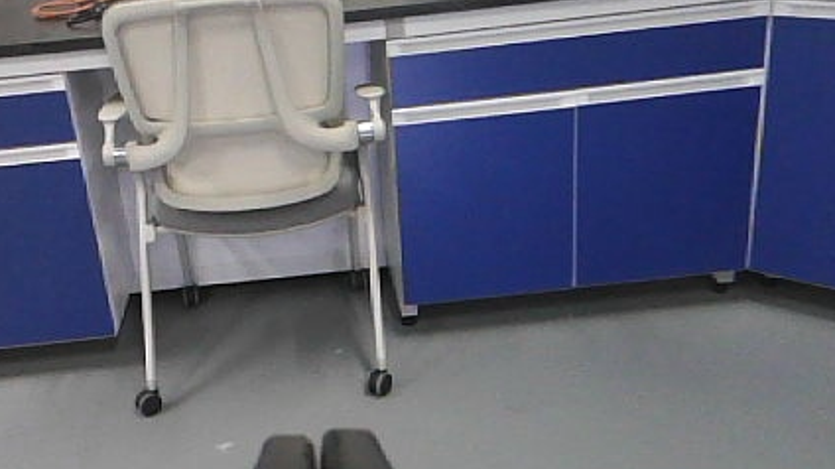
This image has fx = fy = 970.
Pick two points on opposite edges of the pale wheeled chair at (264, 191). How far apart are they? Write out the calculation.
True span ~ 50.4 cm
Opposite edges: (134, 202), (375, 182)
Span in pixels = sqrt((375 - 134)**2 + (202 - 182)**2) = 242 px
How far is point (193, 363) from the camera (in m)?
2.192
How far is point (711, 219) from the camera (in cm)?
215.8
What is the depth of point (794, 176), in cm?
206.7
